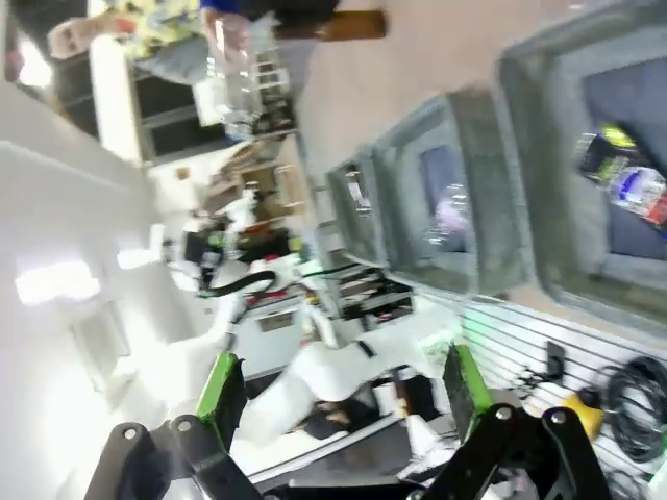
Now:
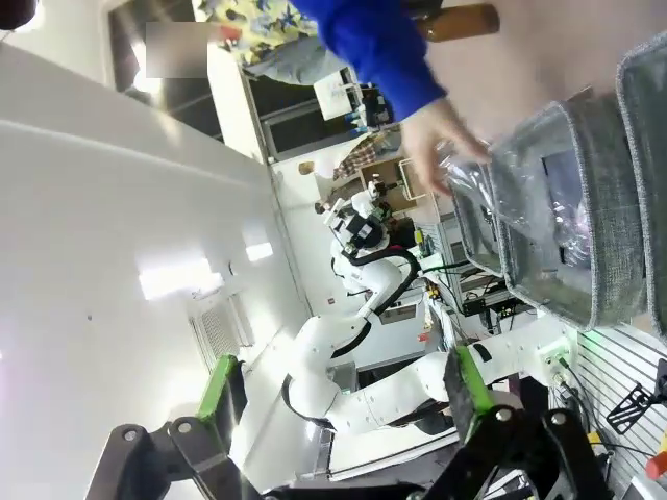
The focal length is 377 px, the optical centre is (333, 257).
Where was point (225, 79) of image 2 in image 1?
[111, 79]
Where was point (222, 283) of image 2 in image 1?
[100, 290]
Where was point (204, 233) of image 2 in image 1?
[81, 238]
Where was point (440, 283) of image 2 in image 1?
[319, 289]
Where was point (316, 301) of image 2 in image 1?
[192, 310]
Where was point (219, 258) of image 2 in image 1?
[96, 264]
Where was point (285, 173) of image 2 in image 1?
[161, 178]
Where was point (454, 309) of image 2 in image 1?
[334, 315]
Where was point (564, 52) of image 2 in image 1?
[449, 55]
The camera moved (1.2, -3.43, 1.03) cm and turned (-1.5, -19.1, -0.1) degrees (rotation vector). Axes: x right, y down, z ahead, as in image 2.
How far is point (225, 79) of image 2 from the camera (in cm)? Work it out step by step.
Match in image 1: (111, 79)
Lens distortion: too large to triangulate
Depth by eye ≈ 482.4 cm
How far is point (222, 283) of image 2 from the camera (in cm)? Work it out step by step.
Match in image 1: (100, 290)
Lens distortion: too large to triangulate
Depth by eye ≈ 322.4 cm
